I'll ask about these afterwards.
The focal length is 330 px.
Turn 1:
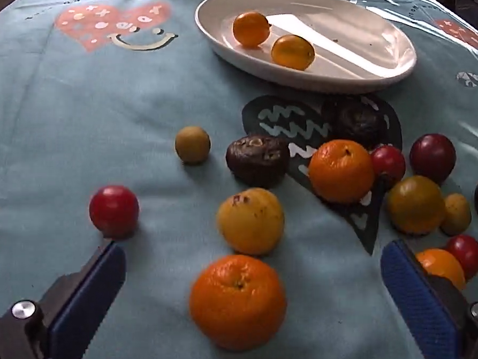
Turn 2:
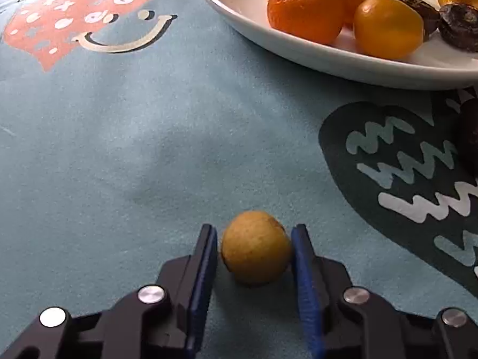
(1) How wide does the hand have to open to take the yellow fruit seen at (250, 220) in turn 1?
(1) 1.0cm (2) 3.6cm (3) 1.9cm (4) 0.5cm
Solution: (2)
